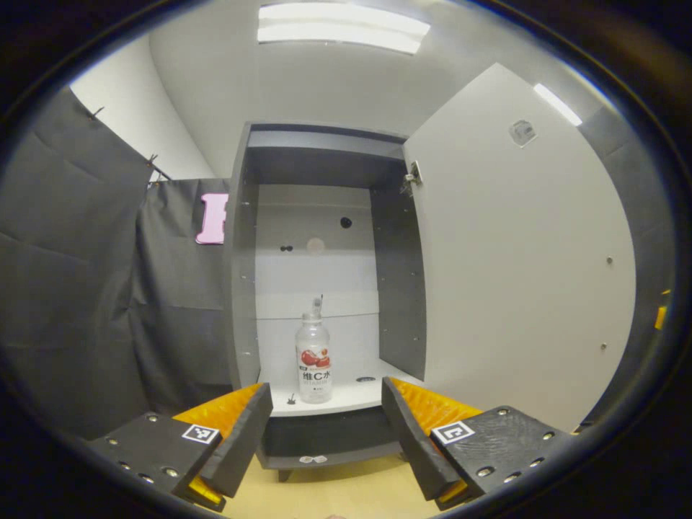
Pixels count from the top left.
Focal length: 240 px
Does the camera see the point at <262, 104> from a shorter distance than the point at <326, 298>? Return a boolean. false
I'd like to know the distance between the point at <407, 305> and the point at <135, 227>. 130.8 cm
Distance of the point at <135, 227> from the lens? 81.3 cm
